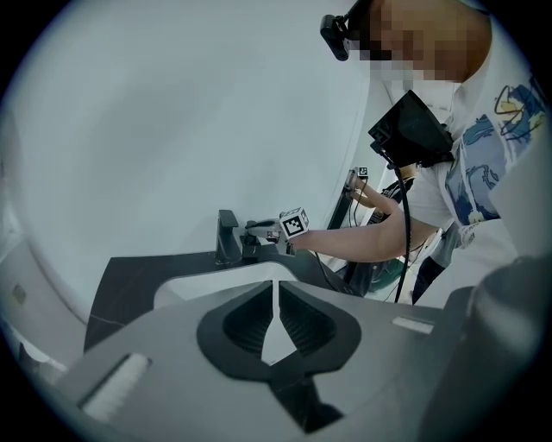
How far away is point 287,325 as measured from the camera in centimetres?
9.0

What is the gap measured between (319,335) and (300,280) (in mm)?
420

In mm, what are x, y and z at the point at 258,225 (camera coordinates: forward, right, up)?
(440, -63, -21)

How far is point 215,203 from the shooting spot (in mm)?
398

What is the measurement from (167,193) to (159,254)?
0.217 m

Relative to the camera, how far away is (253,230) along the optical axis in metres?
0.433

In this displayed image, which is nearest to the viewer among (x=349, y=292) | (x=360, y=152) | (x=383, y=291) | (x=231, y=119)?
(x=231, y=119)

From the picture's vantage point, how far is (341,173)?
69.8 centimetres

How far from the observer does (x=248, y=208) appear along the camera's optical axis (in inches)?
18.64

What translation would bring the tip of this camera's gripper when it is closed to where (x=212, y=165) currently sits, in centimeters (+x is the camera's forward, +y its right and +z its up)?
(23.5, -19.7, 21.4)

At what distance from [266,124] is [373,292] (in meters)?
2.185

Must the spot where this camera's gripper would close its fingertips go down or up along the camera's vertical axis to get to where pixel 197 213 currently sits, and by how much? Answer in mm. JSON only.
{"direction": "up", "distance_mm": 72}

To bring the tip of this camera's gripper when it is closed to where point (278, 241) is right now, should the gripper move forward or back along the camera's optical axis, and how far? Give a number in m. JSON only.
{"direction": "forward", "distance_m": 0.316}

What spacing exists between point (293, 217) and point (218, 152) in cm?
29.2

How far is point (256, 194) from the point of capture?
0.468m

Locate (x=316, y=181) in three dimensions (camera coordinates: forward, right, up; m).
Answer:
(0.611, 0.198, 0.187)

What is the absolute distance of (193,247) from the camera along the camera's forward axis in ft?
1.353

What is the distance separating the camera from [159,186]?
0.938 ft

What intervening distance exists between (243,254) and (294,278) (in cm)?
20.5

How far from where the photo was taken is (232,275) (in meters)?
0.412

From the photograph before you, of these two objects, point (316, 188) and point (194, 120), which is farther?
point (316, 188)

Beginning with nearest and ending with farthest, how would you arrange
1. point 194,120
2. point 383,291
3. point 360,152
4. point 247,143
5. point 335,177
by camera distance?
1. point 194,120
2. point 247,143
3. point 335,177
4. point 360,152
5. point 383,291

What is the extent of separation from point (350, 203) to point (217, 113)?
162.3 centimetres

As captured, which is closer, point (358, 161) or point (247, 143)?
point (247, 143)

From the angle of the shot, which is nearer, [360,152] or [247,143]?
[247,143]

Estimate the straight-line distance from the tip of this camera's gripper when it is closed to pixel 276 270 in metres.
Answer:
0.412

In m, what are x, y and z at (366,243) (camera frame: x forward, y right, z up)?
(0.308, 0.244, -0.063)
